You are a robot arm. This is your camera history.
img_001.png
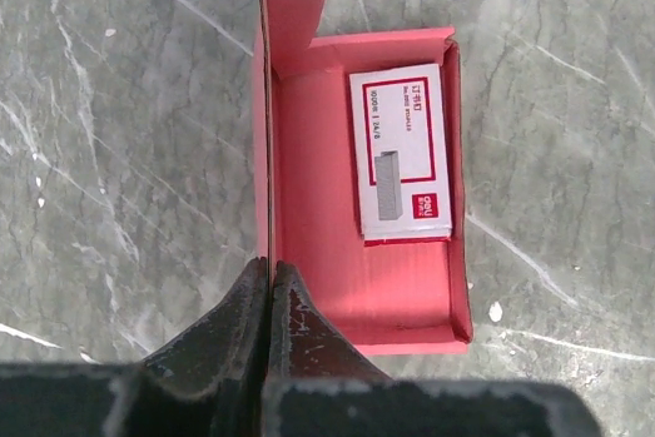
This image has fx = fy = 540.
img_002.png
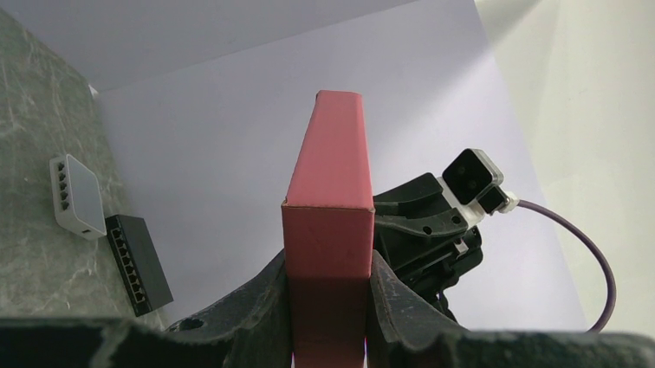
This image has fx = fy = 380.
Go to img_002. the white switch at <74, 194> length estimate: 11.4 cm
